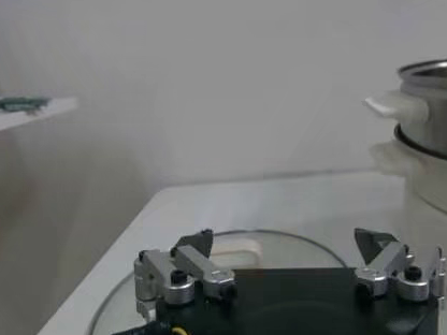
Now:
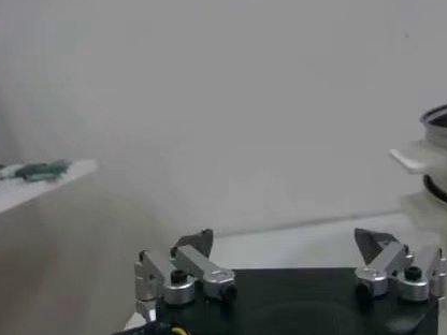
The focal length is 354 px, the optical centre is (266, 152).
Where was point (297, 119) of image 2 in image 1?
[281, 72]
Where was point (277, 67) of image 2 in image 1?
[265, 17]
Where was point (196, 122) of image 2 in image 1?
[180, 69]
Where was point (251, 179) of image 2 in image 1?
[233, 130]
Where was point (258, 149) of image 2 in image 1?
[241, 100]
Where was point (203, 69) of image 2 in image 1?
[190, 13]
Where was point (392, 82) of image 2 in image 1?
[377, 41]
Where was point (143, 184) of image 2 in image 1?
[124, 127]
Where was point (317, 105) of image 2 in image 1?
[302, 60]
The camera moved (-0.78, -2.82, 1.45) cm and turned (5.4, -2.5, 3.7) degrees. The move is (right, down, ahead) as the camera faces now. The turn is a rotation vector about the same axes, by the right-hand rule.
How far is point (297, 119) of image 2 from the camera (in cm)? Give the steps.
In image 1: (281, 72)
Lens distortion: small
Corrected for the turn = (281, 72) rotated by (-5.4, 2.5, -3.7) degrees = (292, 105)
Shift in y = 105 - 119 = -14 px
Pixels from centre = 105 - 152 = -47 px
Depth = (focal length · move down - pixels from centre · move ahead) / shift = (354 · (-2.82) - (-47) · 1.45) / (-14) = (-998.28 - (-68.15)) / (-14) = -930.13 / (-14) = 66.4 cm
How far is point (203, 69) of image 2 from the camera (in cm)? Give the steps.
In image 1: (190, 13)
Lens distortion: small
Corrected for the turn = (190, 13) rotated by (-5.4, 2.5, -3.7) degrees = (201, 56)
Shift in y = 56 - 69 = -13 px
Pixels from centre = 56 - 152 = -96 px
Depth = (focal length · move down - pixels from centre · move ahead) / shift = (354 · (-2.82) - (-96) · 1.45) / (-13) = (-998.28 - (-139.2)) / (-13) = -859.08 / (-13) = 66.1 cm
